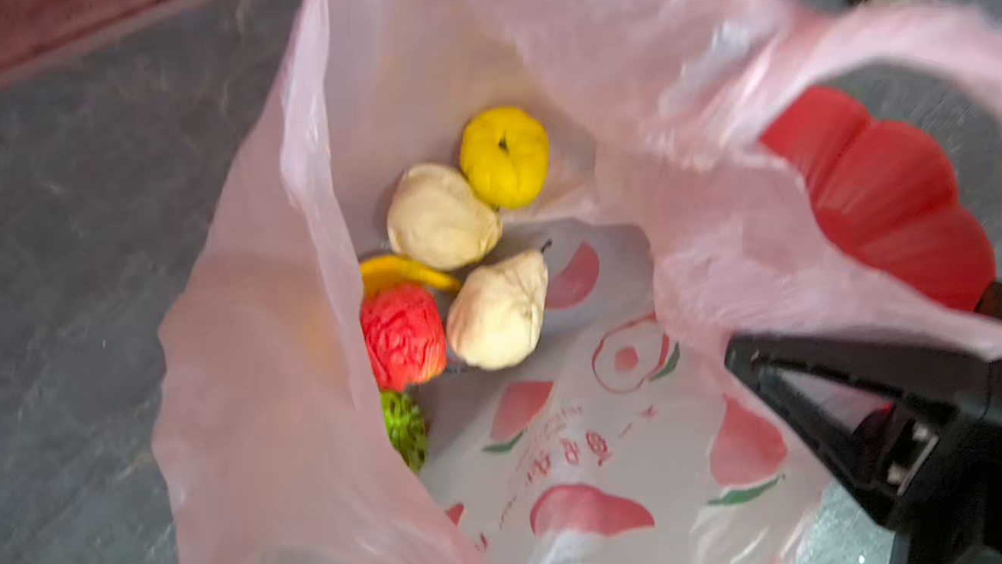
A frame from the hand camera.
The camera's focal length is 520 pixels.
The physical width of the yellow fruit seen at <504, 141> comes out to 68 mm.
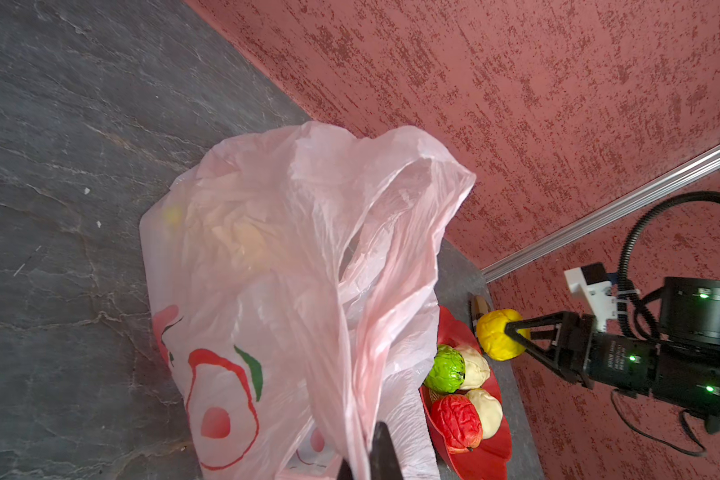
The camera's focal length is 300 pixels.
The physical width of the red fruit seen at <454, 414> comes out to 59 mm.
